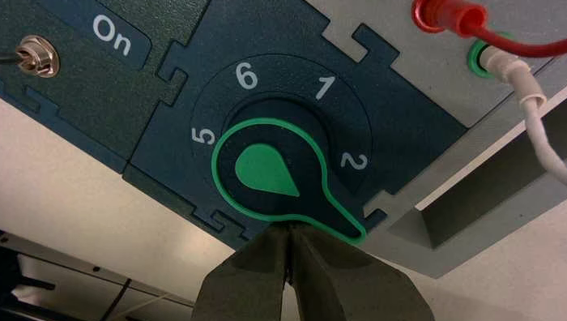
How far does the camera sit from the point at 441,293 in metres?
0.278

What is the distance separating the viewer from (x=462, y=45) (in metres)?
0.111

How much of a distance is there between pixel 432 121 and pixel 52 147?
0.913 feet

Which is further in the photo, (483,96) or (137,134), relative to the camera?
(137,134)

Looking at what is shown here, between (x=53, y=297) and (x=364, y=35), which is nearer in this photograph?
(x=364, y=35)

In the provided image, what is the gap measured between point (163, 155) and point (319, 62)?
0.252 ft

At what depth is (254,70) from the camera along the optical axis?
0.124 m

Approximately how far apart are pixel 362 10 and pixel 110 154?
120mm

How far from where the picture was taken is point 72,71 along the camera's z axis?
13.5 cm

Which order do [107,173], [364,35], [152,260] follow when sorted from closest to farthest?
1. [364,35]
2. [107,173]
3. [152,260]

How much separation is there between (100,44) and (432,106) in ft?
0.406

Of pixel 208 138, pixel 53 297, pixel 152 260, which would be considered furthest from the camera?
pixel 53 297

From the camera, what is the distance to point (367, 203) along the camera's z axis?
0.144 m

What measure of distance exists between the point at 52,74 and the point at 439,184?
160mm

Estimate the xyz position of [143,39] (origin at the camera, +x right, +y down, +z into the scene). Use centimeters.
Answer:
(-5.1, -4.4, 12.4)

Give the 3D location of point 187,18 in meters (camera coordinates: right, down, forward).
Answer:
(-0.033, -0.049, 0.119)

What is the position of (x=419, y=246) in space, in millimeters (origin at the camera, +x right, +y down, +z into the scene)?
(58, 37, 151)

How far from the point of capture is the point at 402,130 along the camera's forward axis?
12.7 cm

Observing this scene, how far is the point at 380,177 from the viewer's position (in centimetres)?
13.7

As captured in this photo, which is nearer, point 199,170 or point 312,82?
point 312,82

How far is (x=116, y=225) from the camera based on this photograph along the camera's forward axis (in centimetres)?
29.9

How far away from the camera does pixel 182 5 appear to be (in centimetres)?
11.7

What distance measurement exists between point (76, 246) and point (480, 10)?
1.195 ft
